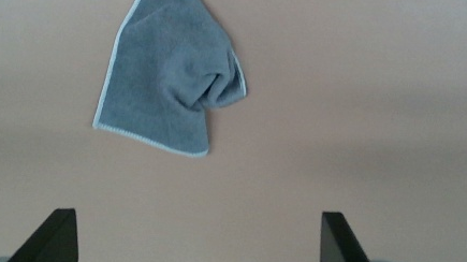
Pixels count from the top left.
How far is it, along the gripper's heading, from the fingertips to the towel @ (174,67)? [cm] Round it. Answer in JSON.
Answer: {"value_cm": 33}
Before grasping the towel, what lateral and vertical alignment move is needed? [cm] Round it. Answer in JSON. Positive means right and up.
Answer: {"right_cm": -5, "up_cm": 2}
